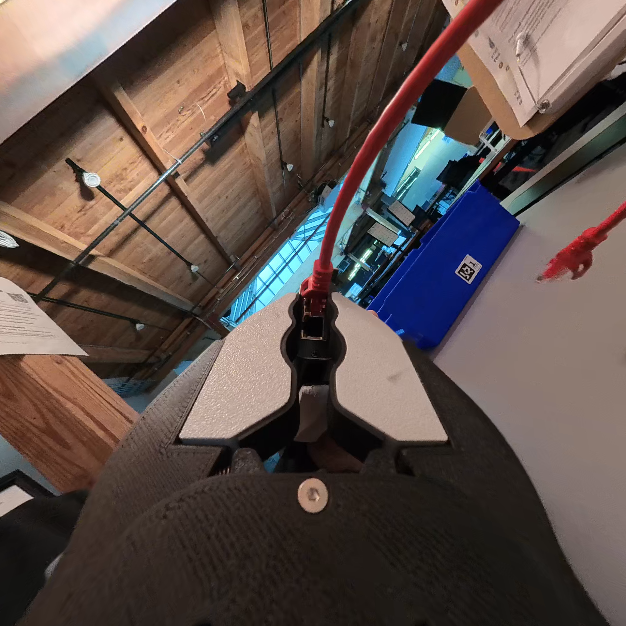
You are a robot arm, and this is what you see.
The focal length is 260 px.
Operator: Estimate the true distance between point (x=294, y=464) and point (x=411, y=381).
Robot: 0.214 meters
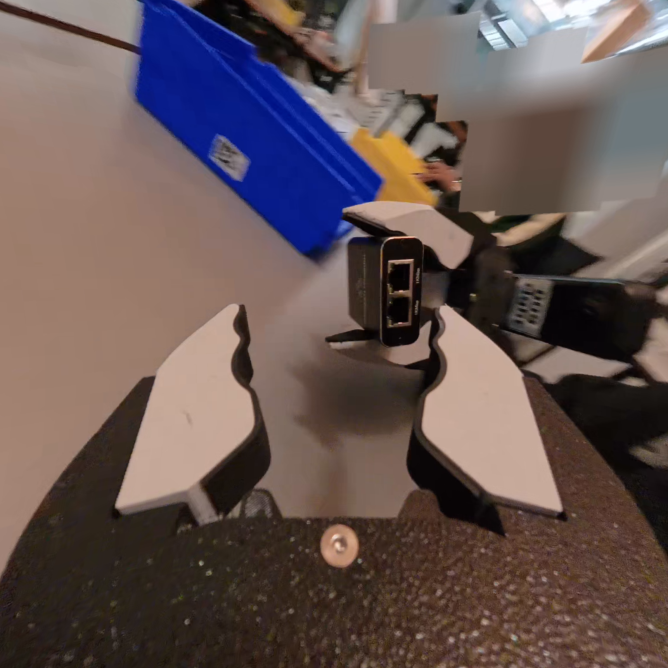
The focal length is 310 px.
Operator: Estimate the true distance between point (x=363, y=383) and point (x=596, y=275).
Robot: 3.932 meters
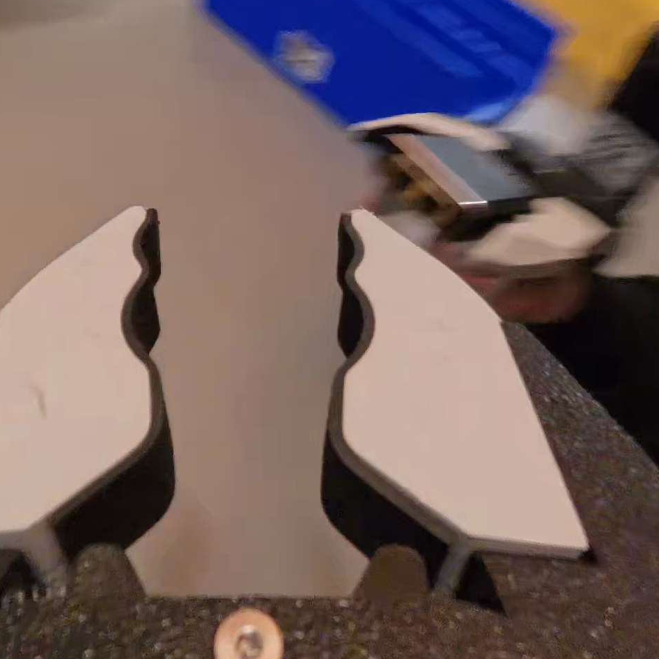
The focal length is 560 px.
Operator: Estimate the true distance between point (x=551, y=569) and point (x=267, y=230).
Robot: 0.328 meters
